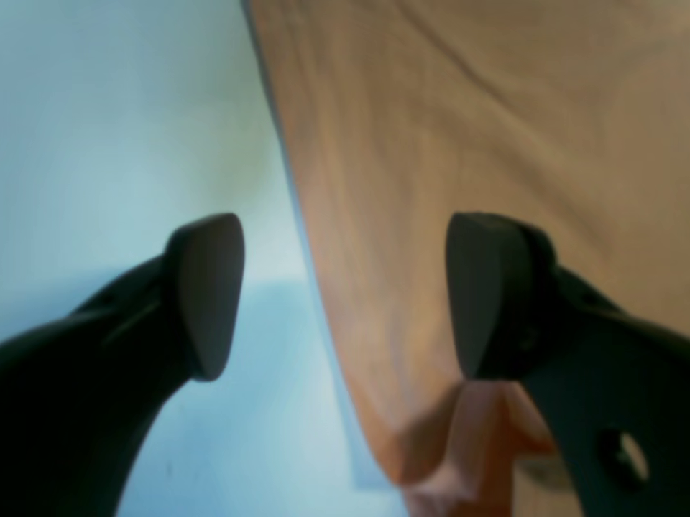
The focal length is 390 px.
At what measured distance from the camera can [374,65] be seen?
171mm

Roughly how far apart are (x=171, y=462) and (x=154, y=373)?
0.09 meters

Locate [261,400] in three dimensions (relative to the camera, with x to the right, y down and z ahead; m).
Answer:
(-0.031, 0.053, 0.146)

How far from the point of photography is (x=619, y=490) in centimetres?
6.1

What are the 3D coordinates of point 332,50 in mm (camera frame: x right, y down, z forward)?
(-5, -90, 169)

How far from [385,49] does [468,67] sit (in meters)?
0.04

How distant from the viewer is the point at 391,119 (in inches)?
6.68

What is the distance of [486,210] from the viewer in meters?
0.17

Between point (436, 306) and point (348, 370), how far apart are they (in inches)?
1.78

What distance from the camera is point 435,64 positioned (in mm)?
176

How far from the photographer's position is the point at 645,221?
18.6 centimetres

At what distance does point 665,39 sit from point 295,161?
204mm

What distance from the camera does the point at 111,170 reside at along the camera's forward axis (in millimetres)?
148

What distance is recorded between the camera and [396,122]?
0.17 m

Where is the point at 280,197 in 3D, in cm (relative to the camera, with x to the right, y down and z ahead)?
(-2.6, -2.4, 15.7)

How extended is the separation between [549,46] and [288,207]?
0.490 feet

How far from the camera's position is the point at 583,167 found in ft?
0.60

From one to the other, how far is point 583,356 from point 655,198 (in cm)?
16.9
